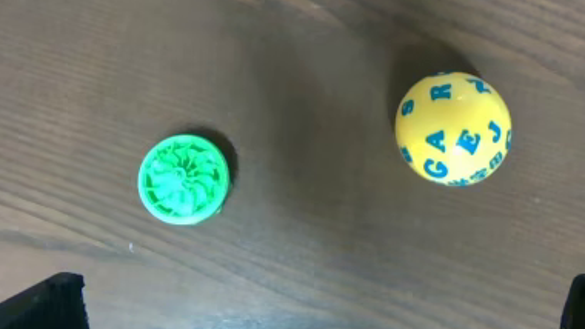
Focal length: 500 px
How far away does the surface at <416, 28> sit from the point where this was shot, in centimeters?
33.2 centimeters
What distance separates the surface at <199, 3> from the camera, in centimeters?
33.7 centimeters
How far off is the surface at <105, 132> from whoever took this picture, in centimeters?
32.2 centimeters
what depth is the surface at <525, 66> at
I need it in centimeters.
32.7 centimeters
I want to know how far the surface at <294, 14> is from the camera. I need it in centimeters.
33.5 centimeters
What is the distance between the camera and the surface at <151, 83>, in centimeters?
32.7 centimeters
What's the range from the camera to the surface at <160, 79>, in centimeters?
32.8 centimeters
